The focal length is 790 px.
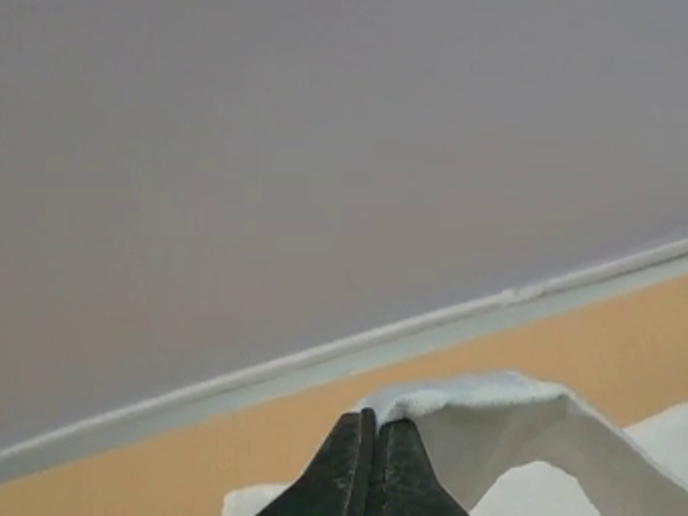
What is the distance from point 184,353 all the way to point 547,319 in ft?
0.927

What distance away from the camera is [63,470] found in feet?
2.132

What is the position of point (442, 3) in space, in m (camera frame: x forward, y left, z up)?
(0.427, -0.053, 0.133)

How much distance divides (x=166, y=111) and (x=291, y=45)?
8.1 centimetres

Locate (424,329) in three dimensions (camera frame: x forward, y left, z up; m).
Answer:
(0.618, -0.064, -0.057)

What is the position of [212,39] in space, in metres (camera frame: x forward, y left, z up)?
(0.429, 0.067, 0.112)

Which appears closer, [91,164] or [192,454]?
[91,164]

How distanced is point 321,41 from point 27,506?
0.449 meters

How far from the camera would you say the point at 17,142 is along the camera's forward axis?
464 millimetres

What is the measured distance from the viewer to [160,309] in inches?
23.06

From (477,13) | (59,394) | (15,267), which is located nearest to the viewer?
(477,13)

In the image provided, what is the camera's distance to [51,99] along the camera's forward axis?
0.446 m

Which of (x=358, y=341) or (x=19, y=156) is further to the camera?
(x=358, y=341)

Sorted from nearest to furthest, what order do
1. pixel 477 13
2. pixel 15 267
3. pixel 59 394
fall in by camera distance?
1. pixel 477 13
2. pixel 15 267
3. pixel 59 394

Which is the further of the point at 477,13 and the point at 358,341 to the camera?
the point at 358,341

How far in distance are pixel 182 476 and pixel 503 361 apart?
0.854 ft

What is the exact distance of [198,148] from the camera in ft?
1.579

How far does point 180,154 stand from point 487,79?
185mm

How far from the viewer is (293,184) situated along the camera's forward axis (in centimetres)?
50.9

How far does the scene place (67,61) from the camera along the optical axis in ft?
1.411

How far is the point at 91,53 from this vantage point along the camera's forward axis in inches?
16.87

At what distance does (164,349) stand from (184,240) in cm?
12.3

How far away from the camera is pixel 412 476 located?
0.344 ft
